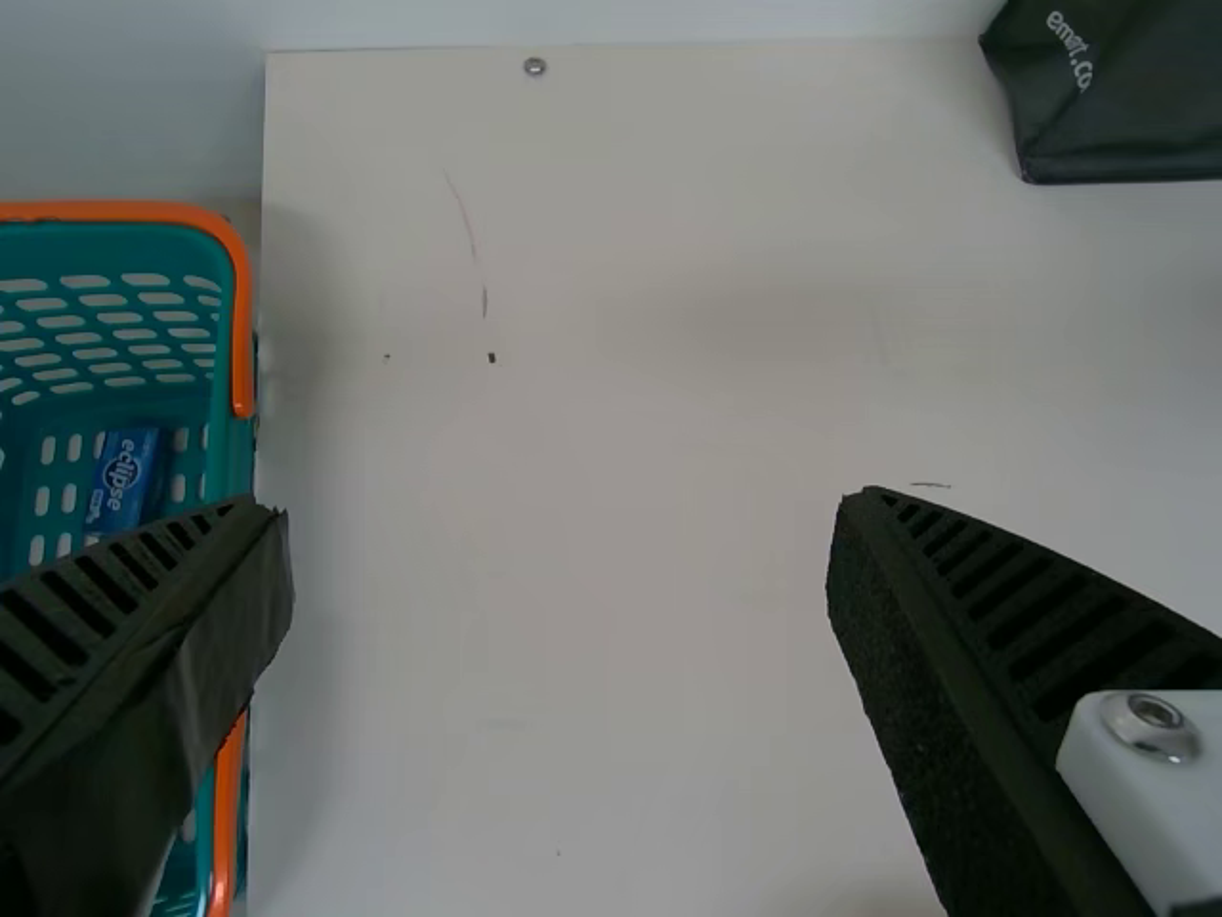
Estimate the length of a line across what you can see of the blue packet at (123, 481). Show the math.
True span ~ 4.0 cm
Edge pixels: (95, 476), (151, 487)
Span in the image = sqrt((151 - 95)**2 + (487 - 476)**2) = 57 px
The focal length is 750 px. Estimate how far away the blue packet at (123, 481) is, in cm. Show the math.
Distance from the camera = focal length * true span / span in the image = 750 * 4.0 / 57 = 52.6 cm
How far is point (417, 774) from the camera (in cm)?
35.3
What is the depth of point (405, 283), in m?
0.43
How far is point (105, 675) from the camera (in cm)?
7.2
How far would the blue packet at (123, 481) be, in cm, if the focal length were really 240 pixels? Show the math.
Distance from the camera = focal length * true span / span in the image = 240 * 4.0 / 57 = 16.8 cm
